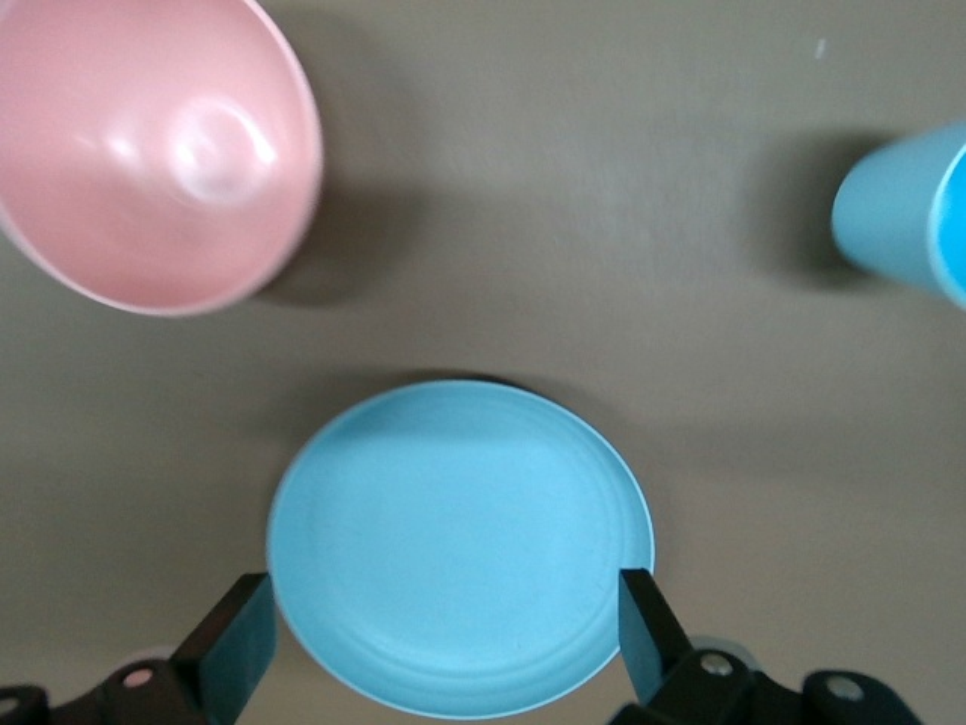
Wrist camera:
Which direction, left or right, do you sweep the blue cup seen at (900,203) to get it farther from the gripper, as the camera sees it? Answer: Right.
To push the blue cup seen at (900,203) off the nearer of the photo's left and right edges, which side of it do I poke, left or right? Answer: Left.
